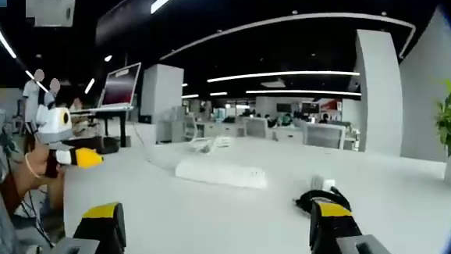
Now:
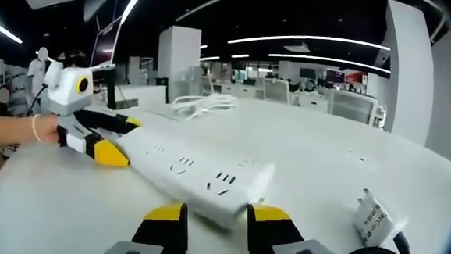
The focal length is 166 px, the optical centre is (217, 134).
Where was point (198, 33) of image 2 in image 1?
[181, 72]
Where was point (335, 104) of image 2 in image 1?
[308, 135]
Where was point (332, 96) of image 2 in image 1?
[305, 129]
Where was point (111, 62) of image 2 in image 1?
[131, 104]
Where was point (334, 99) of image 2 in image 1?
[307, 131]
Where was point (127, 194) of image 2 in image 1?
[208, 190]
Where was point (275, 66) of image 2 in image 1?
[252, 101]
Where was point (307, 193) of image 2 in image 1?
[290, 183]
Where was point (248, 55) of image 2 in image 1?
[226, 93]
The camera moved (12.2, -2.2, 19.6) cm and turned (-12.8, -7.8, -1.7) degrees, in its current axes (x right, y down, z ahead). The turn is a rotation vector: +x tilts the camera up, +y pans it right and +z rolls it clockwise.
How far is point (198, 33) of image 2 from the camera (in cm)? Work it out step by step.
Match in image 1: (181, 72)
Lens distortion: too large to triangulate
Estimated depth ~ 414.5 cm
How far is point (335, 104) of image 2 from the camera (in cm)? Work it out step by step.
Match in image 1: (308, 135)
Lens distortion: too large to triangulate
Estimated depth ~ 110.3 cm
